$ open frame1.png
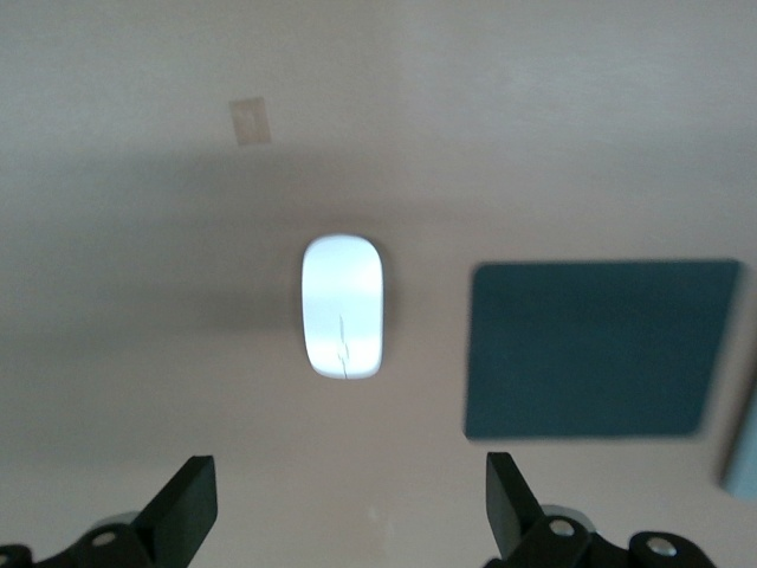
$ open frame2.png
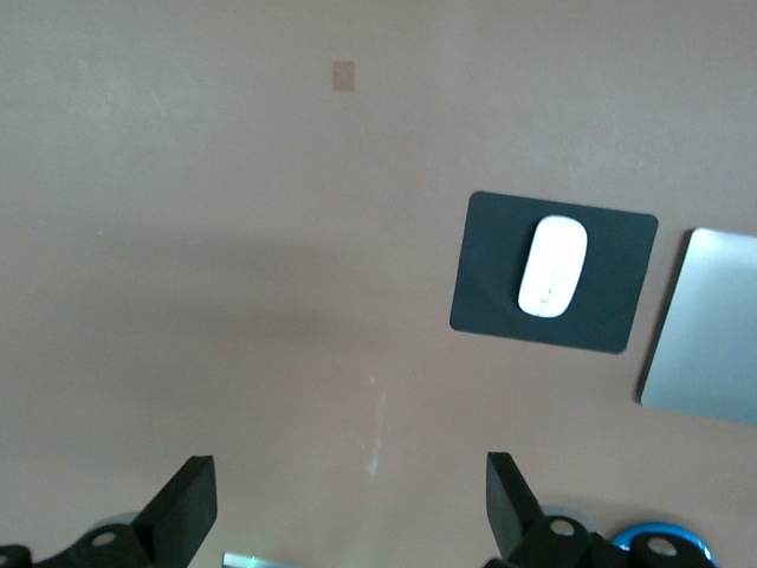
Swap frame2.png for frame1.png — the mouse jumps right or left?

left

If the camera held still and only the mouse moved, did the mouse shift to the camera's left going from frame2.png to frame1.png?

yes

